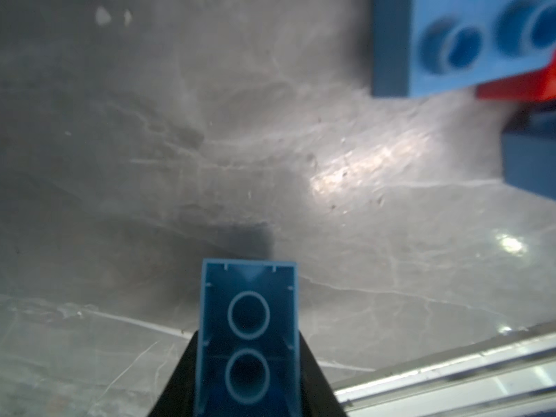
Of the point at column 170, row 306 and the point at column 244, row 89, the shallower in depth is the point at column 244, row 89.
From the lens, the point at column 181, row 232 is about nine centimetres away.
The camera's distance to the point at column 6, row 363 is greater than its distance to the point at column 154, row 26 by four centimetres.
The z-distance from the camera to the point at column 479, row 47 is six centimetres.
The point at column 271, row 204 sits nine centimetres from the camera.
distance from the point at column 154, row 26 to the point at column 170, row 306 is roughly ten centimetres
